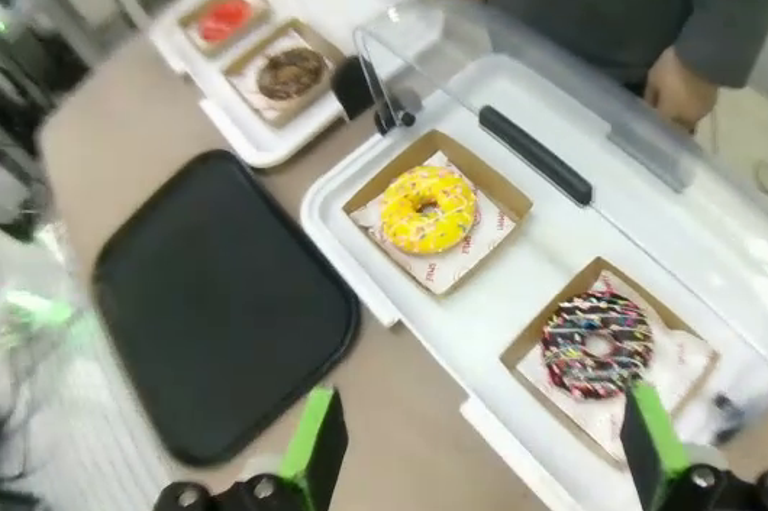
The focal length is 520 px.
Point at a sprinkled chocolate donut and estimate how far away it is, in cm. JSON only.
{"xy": [609, 317], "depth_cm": 40.5}
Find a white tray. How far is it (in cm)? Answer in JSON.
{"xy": [467, 329], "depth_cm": 45.7}
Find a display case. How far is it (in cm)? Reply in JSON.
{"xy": [628, 196], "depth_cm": 29.3}
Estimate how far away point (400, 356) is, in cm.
46.1
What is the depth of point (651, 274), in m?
0.455
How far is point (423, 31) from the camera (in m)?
0.383
